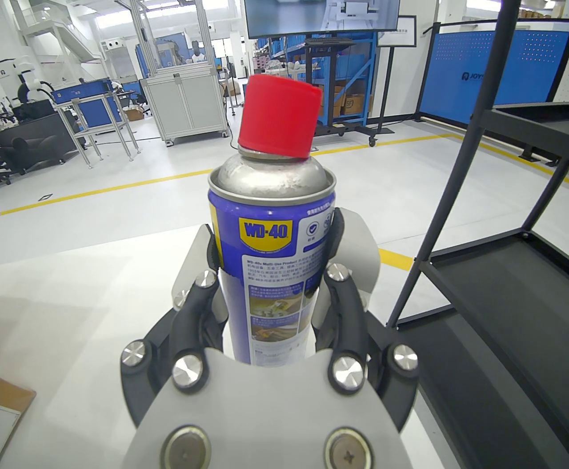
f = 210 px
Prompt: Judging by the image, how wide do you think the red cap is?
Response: Approximately 2.9 cm.

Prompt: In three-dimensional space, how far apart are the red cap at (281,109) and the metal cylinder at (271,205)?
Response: That's roughly 3.6 cm.

